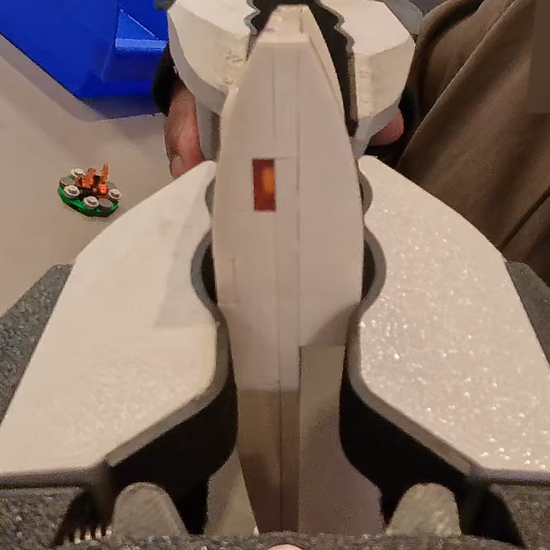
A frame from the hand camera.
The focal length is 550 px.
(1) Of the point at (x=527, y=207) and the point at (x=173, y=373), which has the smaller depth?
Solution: the point at (x=173, y=373)
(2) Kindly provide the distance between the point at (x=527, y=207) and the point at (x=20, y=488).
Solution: 30.0 centimeters
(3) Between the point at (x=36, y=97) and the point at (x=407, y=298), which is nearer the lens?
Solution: the point at (x=407, y=298)
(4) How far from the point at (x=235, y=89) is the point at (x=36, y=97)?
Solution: 32.5 centimeters
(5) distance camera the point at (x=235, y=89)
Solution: 7.6 centimeters
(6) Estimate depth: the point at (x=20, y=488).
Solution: 6.6 centimeters
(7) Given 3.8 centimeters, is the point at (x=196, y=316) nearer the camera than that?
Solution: no
